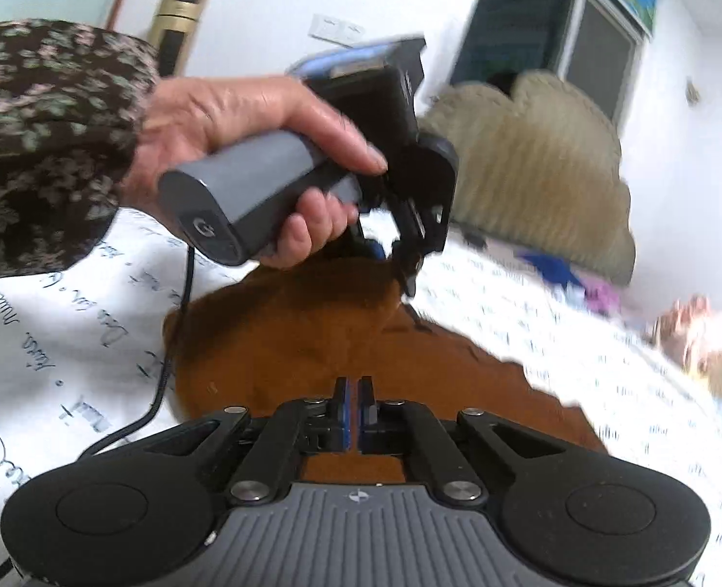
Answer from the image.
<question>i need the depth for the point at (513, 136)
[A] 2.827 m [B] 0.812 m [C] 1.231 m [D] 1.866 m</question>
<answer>C</answer>
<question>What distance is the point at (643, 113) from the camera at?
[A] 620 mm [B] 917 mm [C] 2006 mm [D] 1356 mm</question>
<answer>D</answer>
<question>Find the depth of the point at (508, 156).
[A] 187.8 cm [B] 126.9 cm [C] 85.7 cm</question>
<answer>B</answer>
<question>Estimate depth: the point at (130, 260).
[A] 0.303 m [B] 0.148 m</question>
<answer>A</answer>
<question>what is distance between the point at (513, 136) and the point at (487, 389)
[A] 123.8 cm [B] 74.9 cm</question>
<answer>A</answer>
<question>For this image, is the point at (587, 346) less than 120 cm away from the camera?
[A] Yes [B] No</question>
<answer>A</answer>
